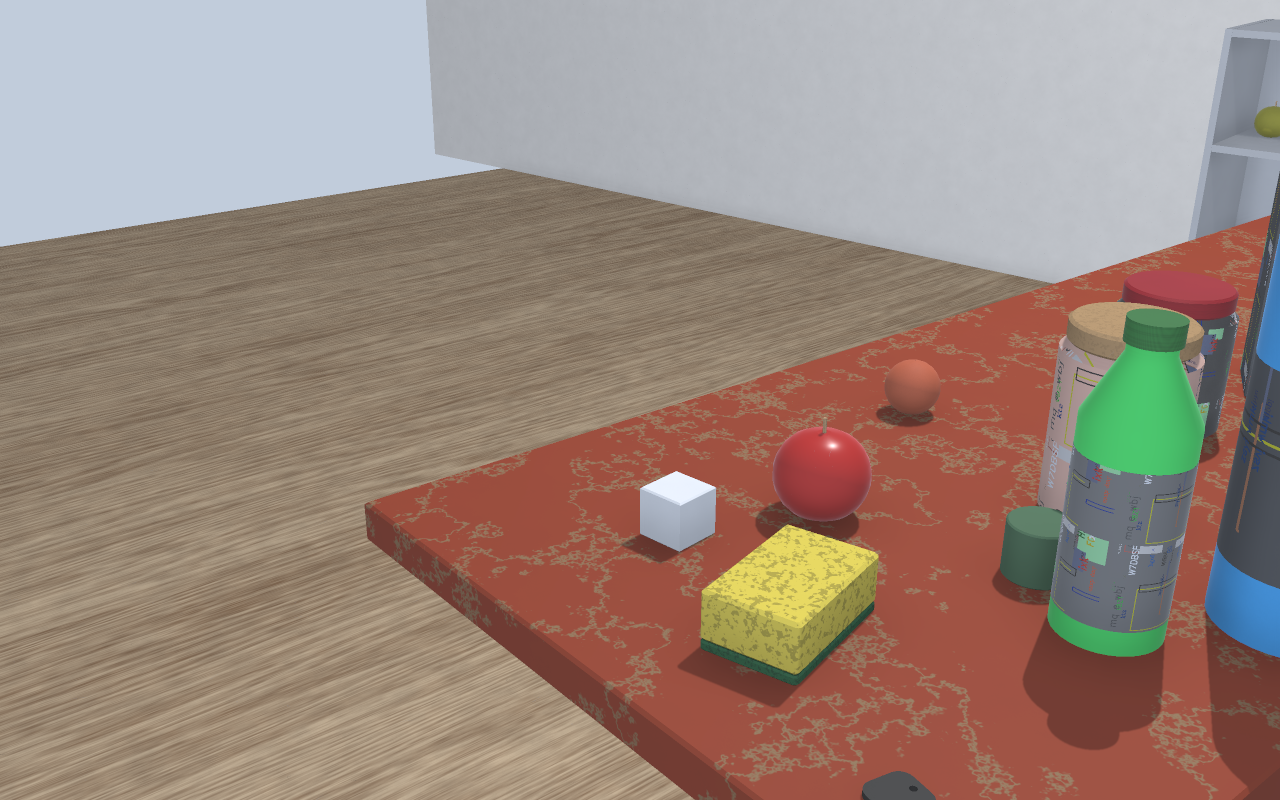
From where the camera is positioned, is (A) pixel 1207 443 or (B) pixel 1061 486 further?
(A) pixel 1207 443

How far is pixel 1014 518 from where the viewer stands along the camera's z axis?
0.74 meters

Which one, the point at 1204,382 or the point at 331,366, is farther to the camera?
the point at 331,366

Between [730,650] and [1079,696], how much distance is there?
0.588 feet

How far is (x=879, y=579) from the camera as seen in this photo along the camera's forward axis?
0.74 meters

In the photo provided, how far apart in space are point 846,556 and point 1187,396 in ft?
0.64

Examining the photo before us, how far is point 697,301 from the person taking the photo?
4.01 m

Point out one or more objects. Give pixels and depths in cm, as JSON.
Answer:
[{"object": "sponge", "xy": [788, 603], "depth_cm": 65.0}, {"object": "block", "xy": [677, 510], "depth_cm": 76.4}]

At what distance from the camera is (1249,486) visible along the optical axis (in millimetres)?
664

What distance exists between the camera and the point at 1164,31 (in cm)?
373.6

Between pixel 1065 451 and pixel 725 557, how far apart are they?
223 millimetres

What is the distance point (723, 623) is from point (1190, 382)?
12.74 inches

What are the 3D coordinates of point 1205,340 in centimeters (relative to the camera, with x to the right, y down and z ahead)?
(40.2, -4.2, 88.9)

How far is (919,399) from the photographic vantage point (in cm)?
95.3

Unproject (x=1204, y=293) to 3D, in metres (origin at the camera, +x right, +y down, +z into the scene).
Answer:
(0.405, -0.076, 0.898)

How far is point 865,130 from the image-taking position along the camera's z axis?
4509mm

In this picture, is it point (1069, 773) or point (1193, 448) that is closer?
point (1069, 773)

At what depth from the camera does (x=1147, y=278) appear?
0.93 meters
